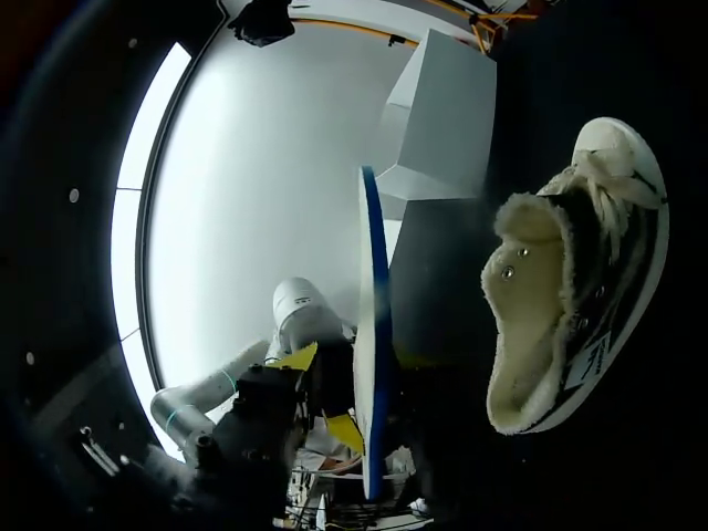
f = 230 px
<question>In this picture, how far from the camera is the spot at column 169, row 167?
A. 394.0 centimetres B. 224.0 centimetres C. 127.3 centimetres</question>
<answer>C</answer>
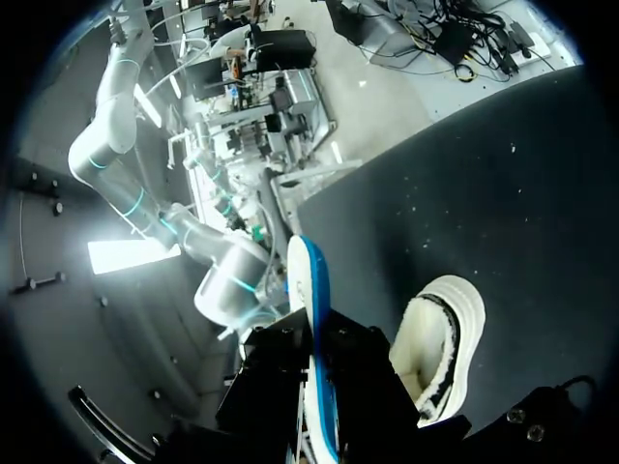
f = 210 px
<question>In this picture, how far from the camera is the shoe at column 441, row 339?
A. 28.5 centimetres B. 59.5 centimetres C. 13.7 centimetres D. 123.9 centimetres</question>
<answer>C</answer>
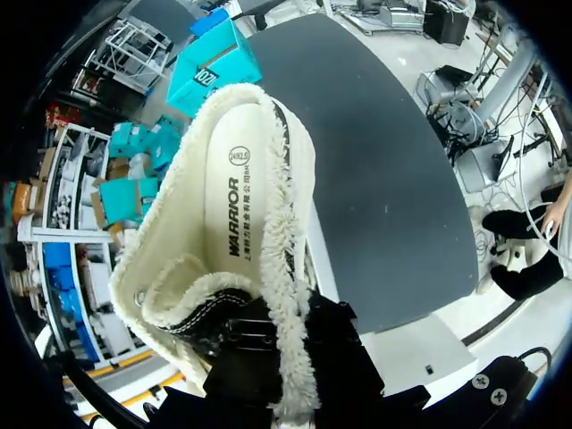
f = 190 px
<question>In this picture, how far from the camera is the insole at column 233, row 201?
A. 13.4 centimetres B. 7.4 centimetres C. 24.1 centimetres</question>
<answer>A</answer>
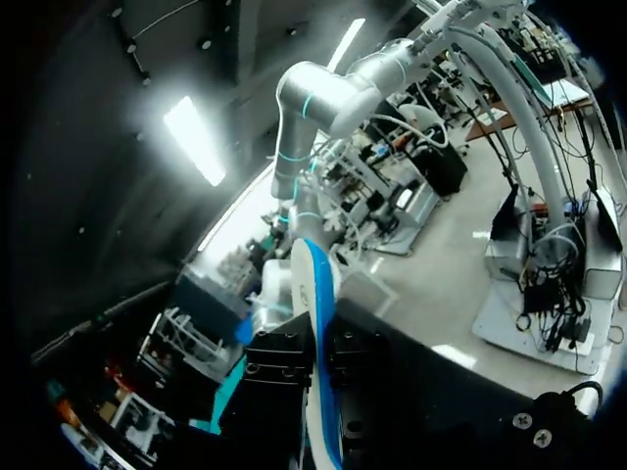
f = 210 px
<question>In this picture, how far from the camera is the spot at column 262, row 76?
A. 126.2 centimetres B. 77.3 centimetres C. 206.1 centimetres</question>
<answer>C</answer>
